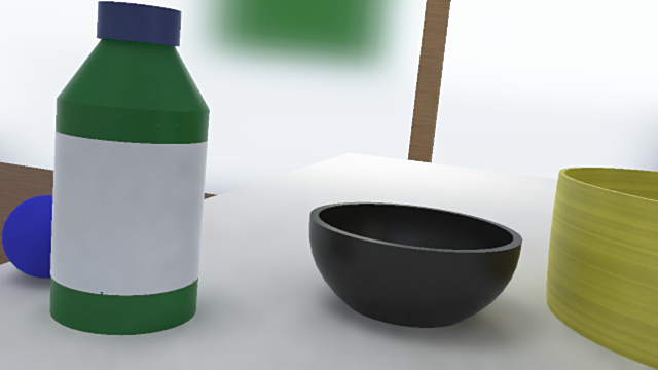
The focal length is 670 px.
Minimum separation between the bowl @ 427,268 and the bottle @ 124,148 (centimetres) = 4.7
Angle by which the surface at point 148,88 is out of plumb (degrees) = 33
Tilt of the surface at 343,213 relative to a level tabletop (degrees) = 87
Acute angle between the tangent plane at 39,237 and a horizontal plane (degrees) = 78
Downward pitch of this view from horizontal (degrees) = 9
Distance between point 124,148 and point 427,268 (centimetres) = 11.8
